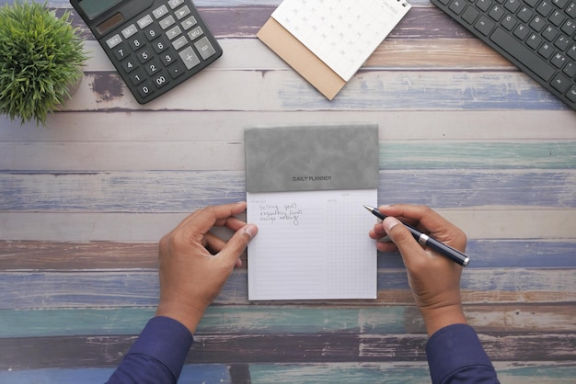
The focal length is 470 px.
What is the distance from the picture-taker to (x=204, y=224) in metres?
0.75

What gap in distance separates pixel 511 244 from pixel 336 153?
1.09ft

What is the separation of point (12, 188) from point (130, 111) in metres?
0.24

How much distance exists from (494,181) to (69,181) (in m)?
0.71

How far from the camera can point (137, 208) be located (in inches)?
31.2

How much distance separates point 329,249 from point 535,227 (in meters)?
0.35

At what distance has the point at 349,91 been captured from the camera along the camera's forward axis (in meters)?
0.78

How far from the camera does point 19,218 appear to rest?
2.61 ft

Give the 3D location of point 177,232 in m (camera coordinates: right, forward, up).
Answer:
(-0.17, 0.74, -0.06)

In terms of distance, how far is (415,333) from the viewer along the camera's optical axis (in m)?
0.80

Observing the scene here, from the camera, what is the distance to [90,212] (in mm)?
793

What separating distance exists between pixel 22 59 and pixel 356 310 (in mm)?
631

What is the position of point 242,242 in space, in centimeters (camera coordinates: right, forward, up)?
(-7, 75, -8)

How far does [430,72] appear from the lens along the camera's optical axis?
2.55 ft

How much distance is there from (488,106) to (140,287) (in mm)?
656

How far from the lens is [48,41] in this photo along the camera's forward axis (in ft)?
2.13

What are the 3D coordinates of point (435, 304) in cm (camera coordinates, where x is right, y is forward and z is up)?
(23, 73, -17)

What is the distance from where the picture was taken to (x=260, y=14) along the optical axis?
30.6 inches
